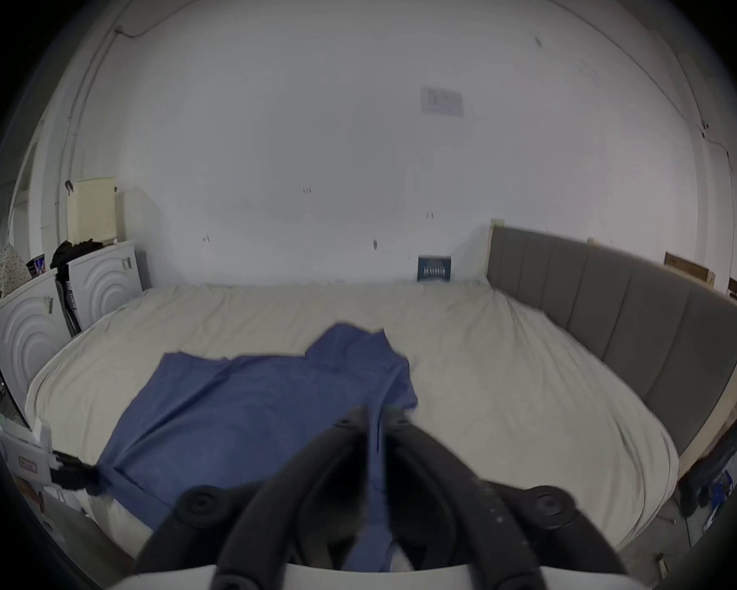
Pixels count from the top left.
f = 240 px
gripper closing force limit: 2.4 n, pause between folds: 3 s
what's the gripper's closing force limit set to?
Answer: the closing force limit is 2.4 n.
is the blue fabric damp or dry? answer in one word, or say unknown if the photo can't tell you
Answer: unknown
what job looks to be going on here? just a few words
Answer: handling or folding blue fabric
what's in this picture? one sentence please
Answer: a wide-angle view of a blue garment or cloth spread on a large cream-covered surface with a grey padded panel on the right, a pale wall behind and dark gripper jaws in front.
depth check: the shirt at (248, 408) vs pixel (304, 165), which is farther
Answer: pixel (304, 165)
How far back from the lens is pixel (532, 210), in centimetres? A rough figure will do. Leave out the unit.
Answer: 108
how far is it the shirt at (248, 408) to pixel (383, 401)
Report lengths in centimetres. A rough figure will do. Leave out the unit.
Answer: 25
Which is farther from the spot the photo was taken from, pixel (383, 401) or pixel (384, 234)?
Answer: pixel (384, 234)
